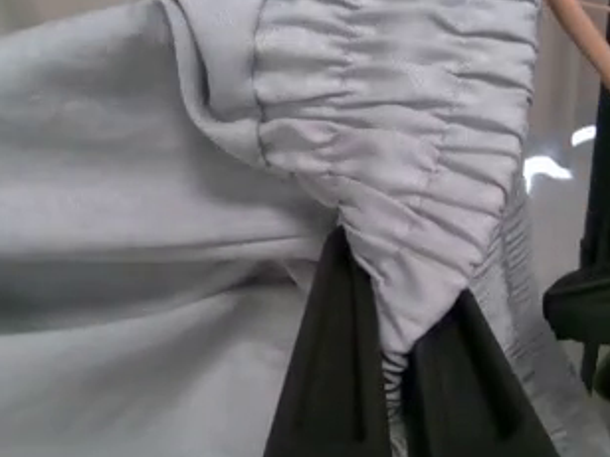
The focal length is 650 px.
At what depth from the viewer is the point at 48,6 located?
3.201 feet

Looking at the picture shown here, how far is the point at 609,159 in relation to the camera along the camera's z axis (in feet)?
2.584

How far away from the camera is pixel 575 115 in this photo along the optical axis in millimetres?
1644

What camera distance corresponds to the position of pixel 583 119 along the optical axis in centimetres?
166.8

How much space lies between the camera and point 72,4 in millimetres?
986
